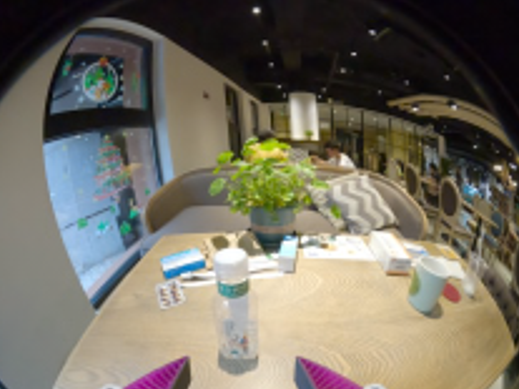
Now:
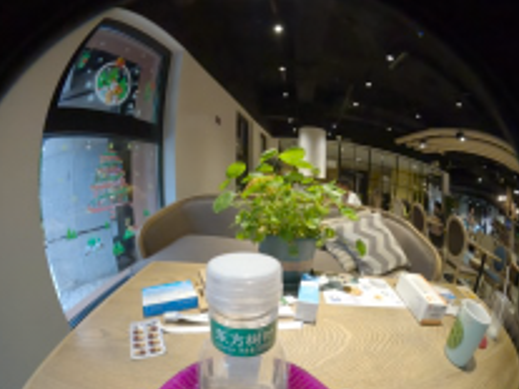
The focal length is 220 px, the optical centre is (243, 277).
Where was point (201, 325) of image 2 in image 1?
[210, 279]
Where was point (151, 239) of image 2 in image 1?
[155, 215]
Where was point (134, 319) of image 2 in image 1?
[157, 282]
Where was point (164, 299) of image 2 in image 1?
[179, 264]
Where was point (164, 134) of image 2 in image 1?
[155, 117]
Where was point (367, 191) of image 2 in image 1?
[362, 151]
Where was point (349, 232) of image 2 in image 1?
[338, 194]
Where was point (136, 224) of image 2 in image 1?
[139, 203]
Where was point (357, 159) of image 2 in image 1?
[350, 121]
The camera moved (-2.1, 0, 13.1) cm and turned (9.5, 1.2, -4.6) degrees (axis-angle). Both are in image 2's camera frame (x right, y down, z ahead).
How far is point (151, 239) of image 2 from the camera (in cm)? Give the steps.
Match in image 1: (155, 215)
Lens distortion: too large to triangulate
Depth by eye ~ 117.7 cm
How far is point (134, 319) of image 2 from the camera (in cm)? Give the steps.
Match in image 1: (157, 282)
Lens distortion: too large to triangulate
Depth by eye ~ 35.7 cm
